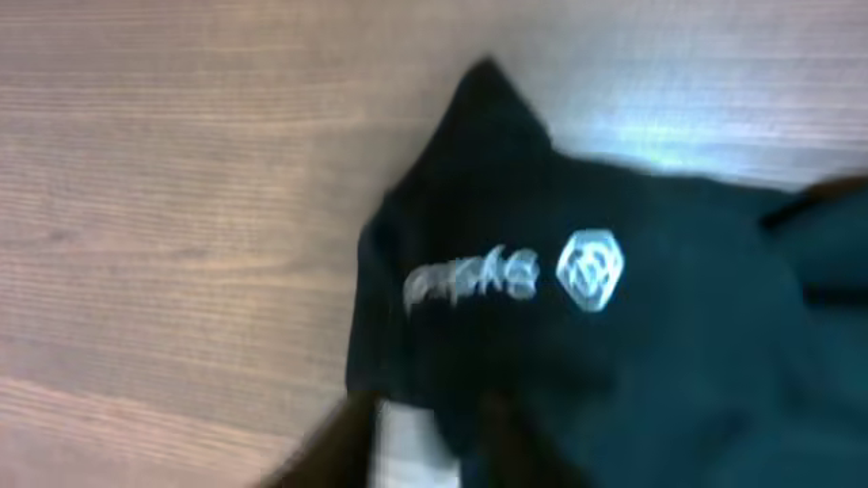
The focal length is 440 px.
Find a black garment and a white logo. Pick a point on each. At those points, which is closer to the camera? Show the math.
Black garment: pixel (692, 388), depth ≈ 23.0 cm
White logo: pixel (592, 258), depth ≈ 16.7 cm
Compare the depths: 16.7 < 23.0
Closer: white logo
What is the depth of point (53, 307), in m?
0.321
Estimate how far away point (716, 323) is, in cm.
22.5
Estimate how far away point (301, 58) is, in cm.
26.0
